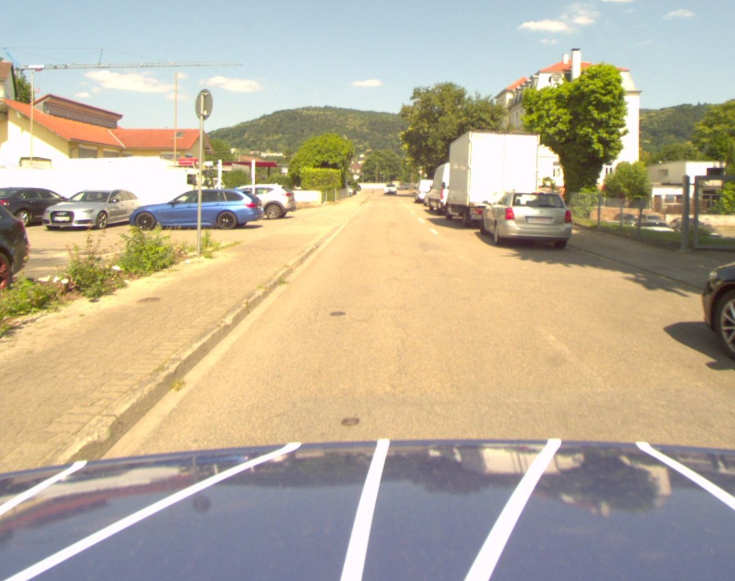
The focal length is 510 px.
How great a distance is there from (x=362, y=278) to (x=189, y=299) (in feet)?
10.5

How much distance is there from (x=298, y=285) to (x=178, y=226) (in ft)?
33.6

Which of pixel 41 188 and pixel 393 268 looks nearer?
pixel 393 268

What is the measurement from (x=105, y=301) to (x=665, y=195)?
214 feet

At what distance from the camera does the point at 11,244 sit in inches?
274

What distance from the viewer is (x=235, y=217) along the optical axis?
1731cm

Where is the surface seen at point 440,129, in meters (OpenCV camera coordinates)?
(7.74, -16.60, 50.37)

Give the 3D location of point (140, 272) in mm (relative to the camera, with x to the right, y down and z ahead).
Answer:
(-3433, -312, 7923)

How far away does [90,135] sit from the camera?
44.7 m

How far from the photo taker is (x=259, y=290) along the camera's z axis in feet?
25.9

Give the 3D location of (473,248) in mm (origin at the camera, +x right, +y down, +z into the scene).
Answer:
(3203, -1284, 15049)

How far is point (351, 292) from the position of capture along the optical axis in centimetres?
807

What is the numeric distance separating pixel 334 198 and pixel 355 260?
2982cm

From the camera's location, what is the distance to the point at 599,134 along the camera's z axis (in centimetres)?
1661

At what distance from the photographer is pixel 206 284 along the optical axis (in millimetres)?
8163

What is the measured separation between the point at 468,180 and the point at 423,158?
43174mm

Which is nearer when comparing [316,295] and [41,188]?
[316,295]

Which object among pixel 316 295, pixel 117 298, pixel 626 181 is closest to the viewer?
pixel 117 298

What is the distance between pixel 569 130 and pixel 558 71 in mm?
53371

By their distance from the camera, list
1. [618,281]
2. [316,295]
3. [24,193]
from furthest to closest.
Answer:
1. [24,193]
2. [618,281]
3. [316,295]

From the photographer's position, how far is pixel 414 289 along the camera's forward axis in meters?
9.05

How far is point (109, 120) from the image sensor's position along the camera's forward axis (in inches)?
2023
